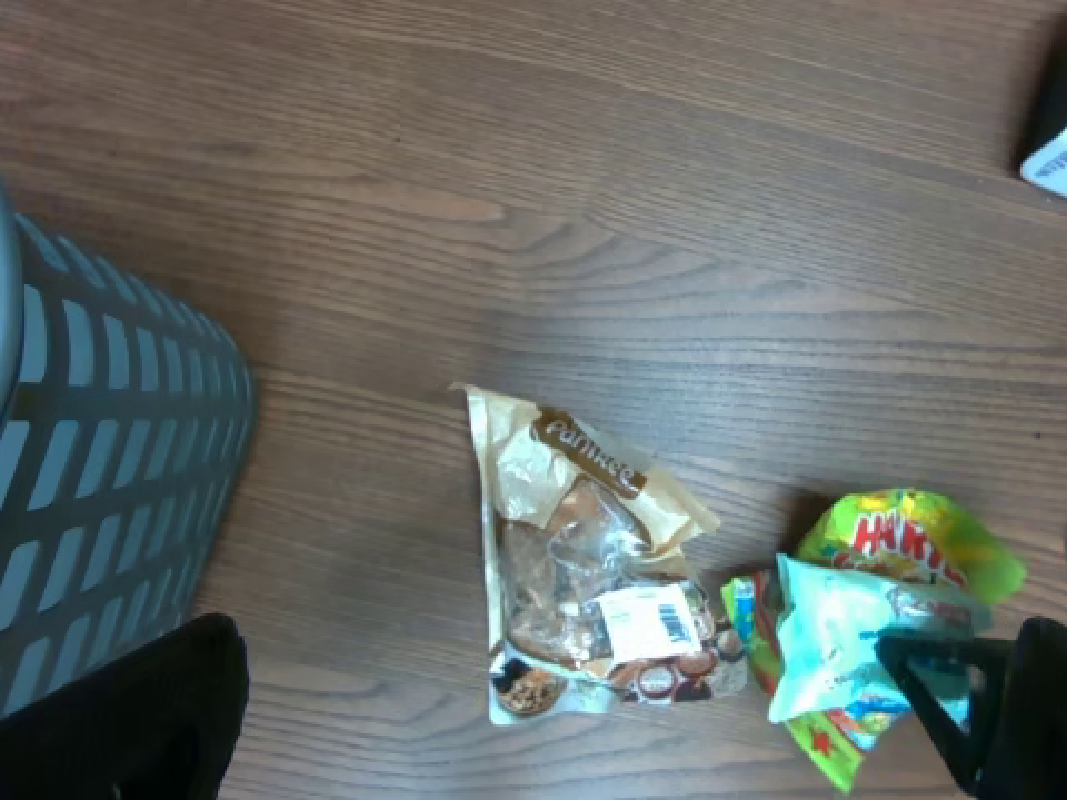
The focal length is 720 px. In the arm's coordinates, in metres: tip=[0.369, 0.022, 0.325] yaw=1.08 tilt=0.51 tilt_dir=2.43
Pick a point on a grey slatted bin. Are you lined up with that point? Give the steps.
Grey slatted bin: at (76, 385)
Where the gripper would land: (548, 483)
Gap right in the picture ≈ -0.143 m
Gap up in the picture ≈ 0.042 m
Picture right, in the arm's axes = (cos(yaw), sin(yaw)) = (cos(1.08), sin(1.08)) = (0.471, 0.882)
Picture up, in the arm's axes = (-sin(yaw), cos(yaw)) = (-0.882, 0.471)
Move = gap right * picture right + gap up * picture up = -0.143 * (0.471, 0.882) + 0.042 * (-0.882, 0.471) = (-0.104, -0.106) m
Goal = tip + move = (0.369, 0.022) + (-0.104, -0.106) = (0.265, -0.084) m
Length of the move = sqrt((-0.104)^2 + (-0.106)^2) = 0.148 m
Lined up (within 0.02 m)? 0.148 >= 0.02, so no
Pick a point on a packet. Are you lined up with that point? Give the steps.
Packet: at (610, 634)
Where the gripper would land: (548, 483)
Gap right in the picture ≈ 0.035 m
Gap up in the picture ≈ -0.081 m
Picture right, in the arm's axes = (cos(yaw), sin(yaw)) = (cos(1.08), sin(1.08)) = (0.471, 0.882)
Picture up, in the arm's axes = (-sin(yaw), cos(yaw)) = (-0.882, 0.471)
Move = gap right * picture right + gap up * picture up = 0.035 * (0.471, 0.882) + (-0.081) * (-0.882, 0.471) = (0.088, -0.007) m
Goal = tip + move = (0.369, 0.022) + (0.088, -0.007) = (0.457, 0.015) m
Length of the move = sqrt(0.088^2 + (-0.007)^2) = 0.088 m
Lined up (within 0.02 m)? 0.088 >= 0.02, so no
